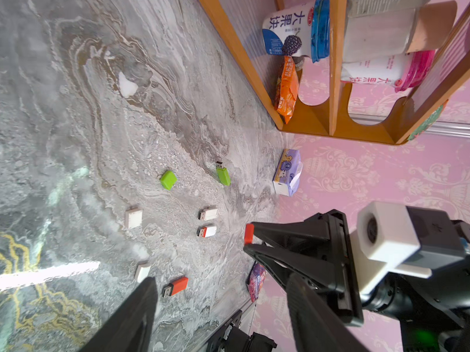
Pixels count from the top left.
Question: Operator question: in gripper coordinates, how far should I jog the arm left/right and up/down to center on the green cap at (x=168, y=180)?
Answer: Left: 2.7 inches and down: 1.3 inches

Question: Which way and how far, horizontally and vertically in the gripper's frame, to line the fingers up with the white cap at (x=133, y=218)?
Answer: Left: 3.9 inches and down: 2.0 inches

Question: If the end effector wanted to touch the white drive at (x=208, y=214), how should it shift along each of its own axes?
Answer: Left: 1.0 inches, down: 5.1 inches and forward: 8.6 inches

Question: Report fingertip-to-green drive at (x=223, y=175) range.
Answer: 10.5 inches

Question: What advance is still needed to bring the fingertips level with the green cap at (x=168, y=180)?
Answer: 6.2 inches

